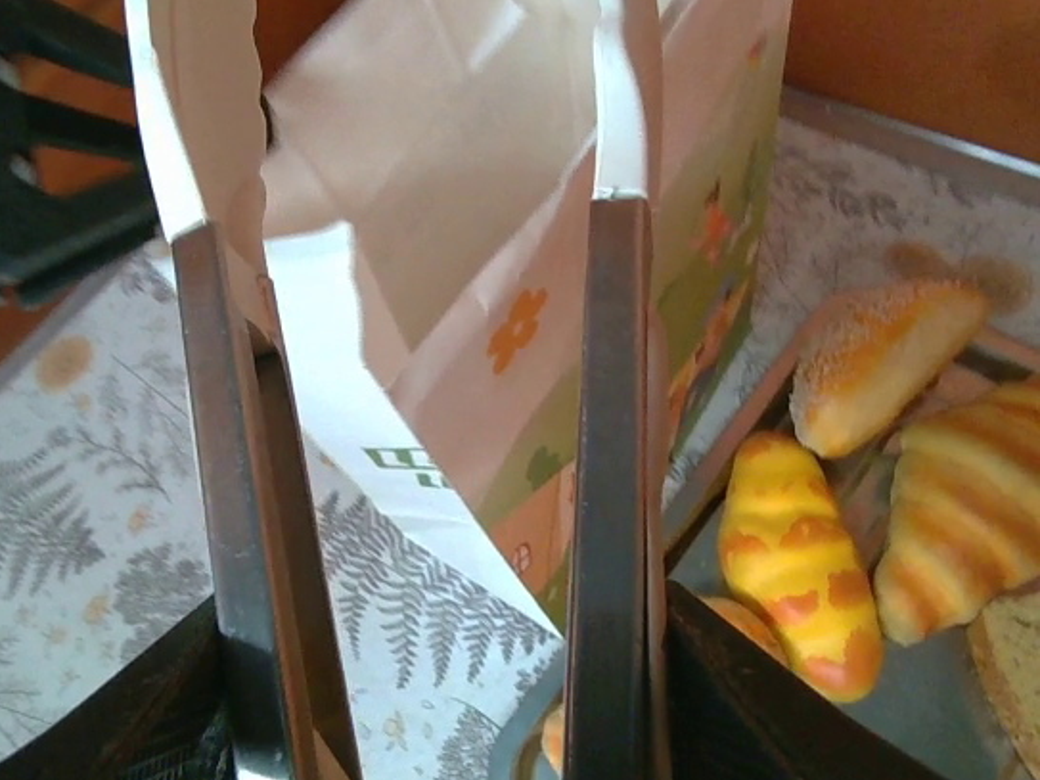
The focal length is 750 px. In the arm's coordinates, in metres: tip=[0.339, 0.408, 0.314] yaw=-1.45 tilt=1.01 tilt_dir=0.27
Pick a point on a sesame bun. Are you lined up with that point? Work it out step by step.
Sesame bun: pixel (887, 367)
Spot straight below the gripper: (589, 748)
Error right in the picture ≈ 0.160 m
Error up in the picture ≈ 0.154 m
Picture right, in the arm's axes = (cos(yaw), sin(yaw)) = (cos(-1.45), sin(-1.45)) = (0.121, -0.993)
Picture up, in the arm's axes = (-sin(yaw), cos(yaw)) = (0.993, 0.121)
Move = error right × picture right + error up × picture up = 0.160 × (0.121, -0.993) + 0.154 × (0.993, 0.121) = (0.172, -0.140) m
Target = tip + move = (0.339, 0.408) + (0.172, -0.140) = (0.511, 0.268) m
Length of the move = √(0.172² + (-0.140)²) = 0.222 m
Lined up (within 0.02 m)? 0.222 ≥ 0.02, so no
